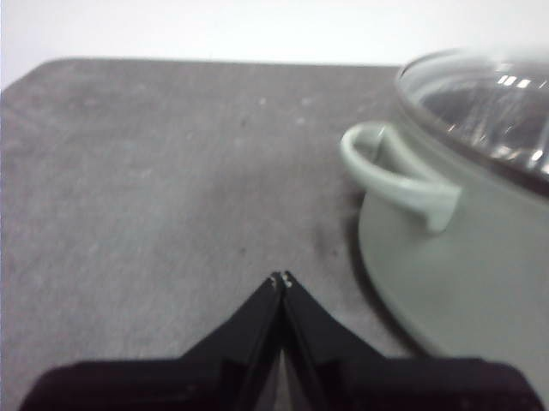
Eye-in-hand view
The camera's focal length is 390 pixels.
camera distance difference the spot at (64, 33) vs the spot at (342, 181) (centimetres)	28.3
depth difference (the spot at (78, 271) farther than the spot at (434, 148)) (centimetres)	10.8
the spot at (66, 363) depth from viewpoint (centimetres)	22.9
distance camera to the spot at (388, 279) (centimetres)	23.1
the spot at (66, 363) / the spot at (388, 279) distance (centimetres)	19.5
